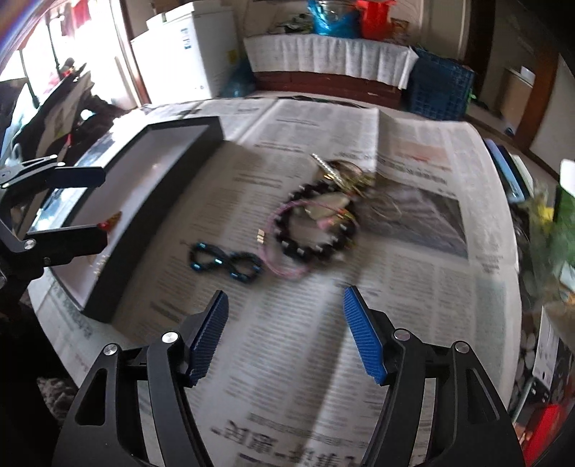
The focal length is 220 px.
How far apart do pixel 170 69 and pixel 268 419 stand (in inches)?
83.61

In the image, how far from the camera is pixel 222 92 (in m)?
1.50

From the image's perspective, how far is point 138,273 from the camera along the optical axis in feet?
0.61

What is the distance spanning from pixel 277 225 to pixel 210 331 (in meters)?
0.13

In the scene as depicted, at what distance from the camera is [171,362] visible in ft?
0.20

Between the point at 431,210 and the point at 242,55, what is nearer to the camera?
the point at 431,210

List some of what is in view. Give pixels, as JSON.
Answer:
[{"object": "dark blue-black twisted bracelet", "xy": [224, 262]}, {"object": "white freezer", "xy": [179, 58]}, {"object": "black bead bracelet", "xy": [312, 230]}]

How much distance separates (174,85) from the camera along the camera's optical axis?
1394mm

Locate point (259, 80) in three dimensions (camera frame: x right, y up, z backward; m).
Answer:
(-0.225, 1.257, -1.438)

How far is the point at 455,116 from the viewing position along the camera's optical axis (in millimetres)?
1059

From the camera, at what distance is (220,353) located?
0.14 m

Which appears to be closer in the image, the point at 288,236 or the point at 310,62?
the point at 288,236

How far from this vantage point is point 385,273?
16.8cm

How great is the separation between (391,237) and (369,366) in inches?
5.49

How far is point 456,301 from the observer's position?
0.478 ft

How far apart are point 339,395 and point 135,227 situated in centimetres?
22.7

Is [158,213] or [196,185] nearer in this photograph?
[158,213]

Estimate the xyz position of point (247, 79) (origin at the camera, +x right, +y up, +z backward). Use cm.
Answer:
(-33.2, 129.5, -144.9)
